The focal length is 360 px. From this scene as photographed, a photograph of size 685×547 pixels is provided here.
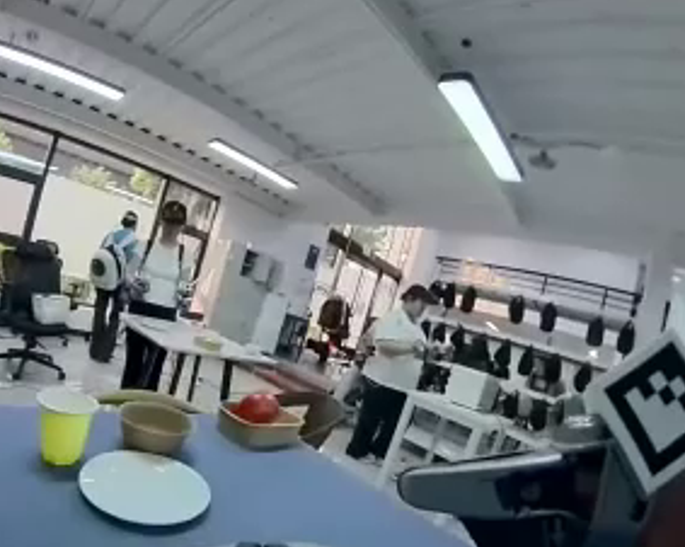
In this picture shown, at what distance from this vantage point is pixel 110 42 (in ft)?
8.173

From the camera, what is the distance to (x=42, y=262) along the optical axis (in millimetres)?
2642

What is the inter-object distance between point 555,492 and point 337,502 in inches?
15.51

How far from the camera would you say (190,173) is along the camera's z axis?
5.177 metres

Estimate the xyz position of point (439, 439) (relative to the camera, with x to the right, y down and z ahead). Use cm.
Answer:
(93.0, 145.2, 310.9)

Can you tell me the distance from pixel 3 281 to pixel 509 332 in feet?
14.966

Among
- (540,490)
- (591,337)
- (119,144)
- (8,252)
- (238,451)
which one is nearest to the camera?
(540,490)

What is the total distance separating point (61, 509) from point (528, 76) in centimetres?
292.3

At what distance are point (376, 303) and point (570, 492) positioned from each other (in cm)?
546.6

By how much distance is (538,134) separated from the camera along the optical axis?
2.800 metres

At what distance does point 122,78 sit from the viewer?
3262 millimetres

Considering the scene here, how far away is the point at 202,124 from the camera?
4.154 metres

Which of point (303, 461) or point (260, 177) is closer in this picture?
point (303, 461)

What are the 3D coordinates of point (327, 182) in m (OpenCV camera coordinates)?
(-0.161, -1.121, 4.630)

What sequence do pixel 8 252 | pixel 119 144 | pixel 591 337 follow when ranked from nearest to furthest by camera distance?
pixel 8 252 < pixel 591 337 < pixel 119 144

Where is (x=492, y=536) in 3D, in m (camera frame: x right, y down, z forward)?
(0.114, 0.172, 0.209)

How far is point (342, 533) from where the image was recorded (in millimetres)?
397

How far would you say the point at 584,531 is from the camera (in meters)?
0.167

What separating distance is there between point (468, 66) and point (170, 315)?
99.98 inches

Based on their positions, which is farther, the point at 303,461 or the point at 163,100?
the point at 163,100

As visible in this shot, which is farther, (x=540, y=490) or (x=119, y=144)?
(x=119, y=144)

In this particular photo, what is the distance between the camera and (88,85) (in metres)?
2.687

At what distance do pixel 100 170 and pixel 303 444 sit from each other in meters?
5.149
